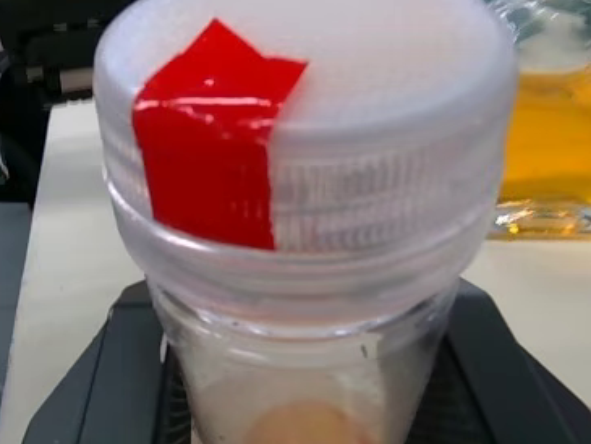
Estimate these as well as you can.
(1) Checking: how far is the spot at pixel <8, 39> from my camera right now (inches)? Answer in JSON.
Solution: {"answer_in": 7.7}
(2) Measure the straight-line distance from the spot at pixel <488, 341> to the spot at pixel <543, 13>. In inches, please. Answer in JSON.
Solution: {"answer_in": 11.8}
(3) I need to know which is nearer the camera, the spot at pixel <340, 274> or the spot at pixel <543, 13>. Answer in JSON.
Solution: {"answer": "spot at pixel <340, 274>"}
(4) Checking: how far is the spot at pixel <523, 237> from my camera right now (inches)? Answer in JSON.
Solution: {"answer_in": 14.5}
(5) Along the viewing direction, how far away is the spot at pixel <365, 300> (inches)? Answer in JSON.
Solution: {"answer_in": 2.3}
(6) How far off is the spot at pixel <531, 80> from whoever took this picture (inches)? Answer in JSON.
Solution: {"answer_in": 12.7}
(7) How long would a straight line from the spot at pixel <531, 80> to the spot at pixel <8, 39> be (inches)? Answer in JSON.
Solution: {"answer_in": 9.5}
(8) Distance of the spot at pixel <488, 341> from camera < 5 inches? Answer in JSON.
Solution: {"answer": true}
